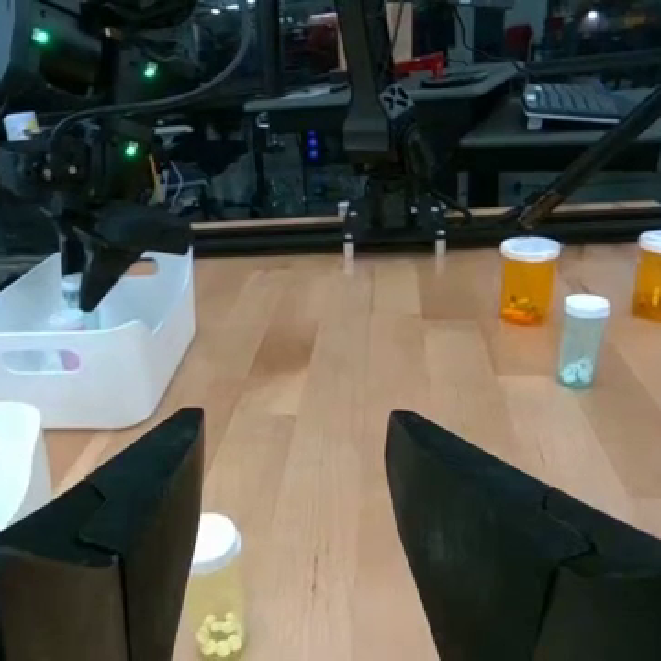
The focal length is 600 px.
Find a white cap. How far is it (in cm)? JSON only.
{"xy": [217, 538], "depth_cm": 24.4}
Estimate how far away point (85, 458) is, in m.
0.407
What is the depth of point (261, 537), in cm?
32.5
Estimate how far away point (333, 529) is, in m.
0.325
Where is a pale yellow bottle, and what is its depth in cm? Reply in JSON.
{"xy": [213, 606], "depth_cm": 25.4}
